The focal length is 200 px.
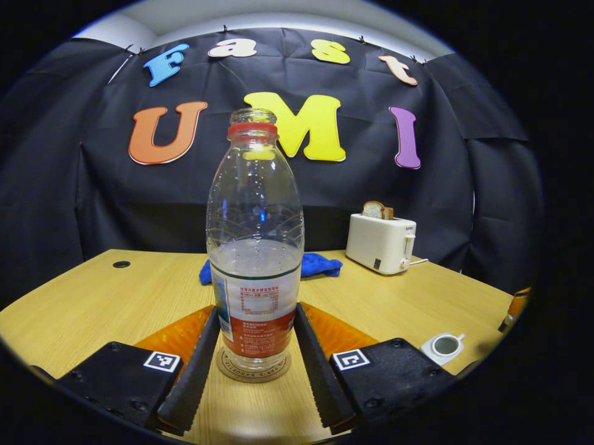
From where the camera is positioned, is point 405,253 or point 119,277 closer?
point 119,277

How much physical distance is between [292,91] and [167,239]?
707 millimetres

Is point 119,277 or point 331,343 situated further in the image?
point 119,277

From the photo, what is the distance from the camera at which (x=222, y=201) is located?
93 mm

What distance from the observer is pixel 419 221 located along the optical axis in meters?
0.709

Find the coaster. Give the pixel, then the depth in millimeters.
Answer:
(252, 369), 114 millimeters

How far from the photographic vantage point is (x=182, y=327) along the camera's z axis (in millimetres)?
90

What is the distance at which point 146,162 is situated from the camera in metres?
0.460

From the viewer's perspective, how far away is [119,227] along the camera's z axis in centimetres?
46.0

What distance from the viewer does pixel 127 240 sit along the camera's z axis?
1.569 ft

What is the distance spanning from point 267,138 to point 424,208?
32.09 inches

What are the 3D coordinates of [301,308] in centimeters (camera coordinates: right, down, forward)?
(0.5, 6.9, 13.0)

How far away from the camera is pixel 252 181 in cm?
9.3

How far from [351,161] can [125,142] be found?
0.789 m

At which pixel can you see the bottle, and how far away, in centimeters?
(255, 247), 9.2 centimeters

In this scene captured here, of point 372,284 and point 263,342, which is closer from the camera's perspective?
point 263,342

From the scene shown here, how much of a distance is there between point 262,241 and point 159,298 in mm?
313

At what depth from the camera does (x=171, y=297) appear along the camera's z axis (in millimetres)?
276

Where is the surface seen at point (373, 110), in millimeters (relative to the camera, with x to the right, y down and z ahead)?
(338, -509, 647)

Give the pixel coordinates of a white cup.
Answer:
(443,345)
